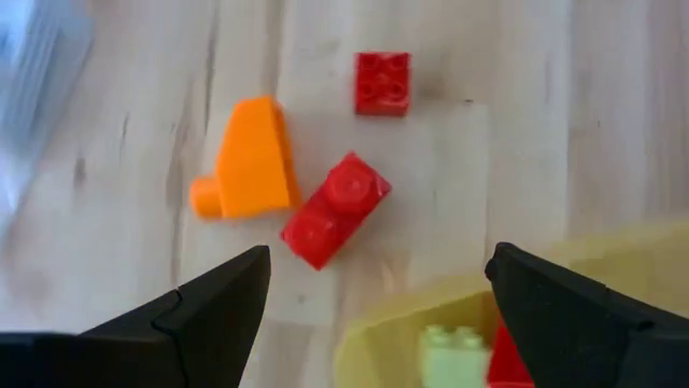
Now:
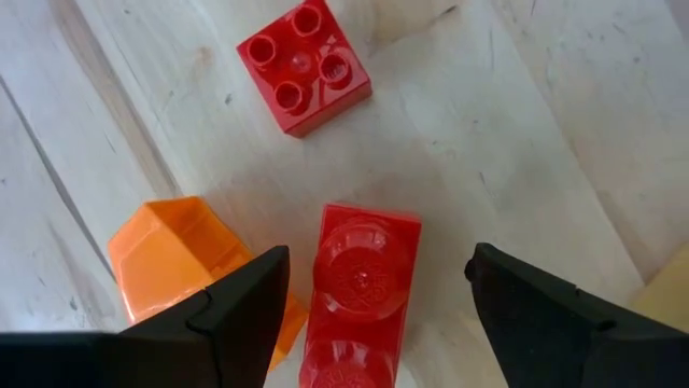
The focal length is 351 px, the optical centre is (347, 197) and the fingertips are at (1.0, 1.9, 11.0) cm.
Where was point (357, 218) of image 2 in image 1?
[364, 164]
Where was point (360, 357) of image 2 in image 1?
[328, 225]
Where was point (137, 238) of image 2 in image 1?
[253, 110]
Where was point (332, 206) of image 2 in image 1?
[354, 152]
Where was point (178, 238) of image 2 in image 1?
[273, 124]
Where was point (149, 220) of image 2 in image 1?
[264, 104]
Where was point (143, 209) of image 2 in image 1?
[266, 98]
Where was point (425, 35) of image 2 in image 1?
[449, 106]
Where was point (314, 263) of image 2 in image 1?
[331, 170]
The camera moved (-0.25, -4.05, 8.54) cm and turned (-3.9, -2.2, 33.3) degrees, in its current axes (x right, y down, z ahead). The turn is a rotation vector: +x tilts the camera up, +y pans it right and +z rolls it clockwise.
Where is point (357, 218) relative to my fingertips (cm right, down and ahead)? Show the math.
In image 1: (364, 164)
Lens distortion: small
Without the rotation = (364, 164) rotated by (3.9, 2.2, -33.3) degrees = (349, 133)
Parallax in y = 133 - 218 = -85 px
Pixels from centre = 133 - 197 = -64 px
Depth = (focal length * move down - pixels from centre * move ahead) / parallax = (351 * (-4.05) - (-64) * 8.54) / (-85) = (-1421.55 - (-546.56)) / (-85) = -874.99 / (-85) = 10.3 cm
Right of the camera = (x - centre x) * depth / focal length = (357 - 347) * 10.3 / 351 = 0.3 cm
Down from the camera = (y - centre y) * depth / focal length = (218 - 197) * 10.3 / 351 = 0.6 cm
From the fingertips = (right, down, depth) - fingertips = (0.3, 0.6, 10.3) - (1.0, 1.9, 11.0) = (-0.7, -1.3, -0.7) cm
Between the fingers? maybe
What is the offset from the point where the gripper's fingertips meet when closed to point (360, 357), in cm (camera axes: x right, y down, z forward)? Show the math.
In image 1: (328, 225)
Lens distortion: small
Without the rotation = (328, 225) rotated by (3.9, 2.2, -33.3) degrees = (352, 204)
Parallax in y = 204 - 357 = -153 px
Pixels from centre = 204 - 197 = 7 px
Depth = (focal length * move down - pixels from centre * move ahead) / parallax = (351 * (-4.05) - 7 * 8.54) / (-153) = (-1421.55 - 59.78) / (-153) = -1481.33 / (-153) = 9.7 cm
Right of the camera = (x - centre x) * depth / focal length = (360 - 347) * 9.7 / 351 = 0.4 cm
Down from the camera = (y - centre y) * depth / focal length = (357 - 197) * 9.7 / 351 = 4.4 cm
From the fingertips = (right, down, depth) - fingertips = (0.4, 4.4, 9.7) - (1.0, 1.9, 11.0) = (-0.6, 2.5, -1.3) cm
Between the fingers? no
